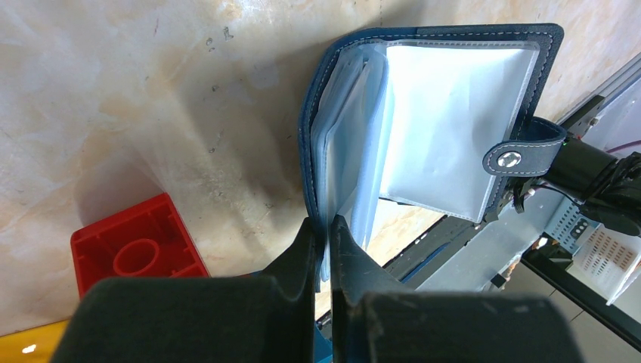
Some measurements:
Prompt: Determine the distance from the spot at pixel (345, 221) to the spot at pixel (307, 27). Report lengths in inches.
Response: 3.1 in

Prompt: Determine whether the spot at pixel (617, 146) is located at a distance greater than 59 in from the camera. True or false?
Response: false

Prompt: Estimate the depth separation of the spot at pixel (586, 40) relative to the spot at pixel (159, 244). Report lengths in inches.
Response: 7.2 in

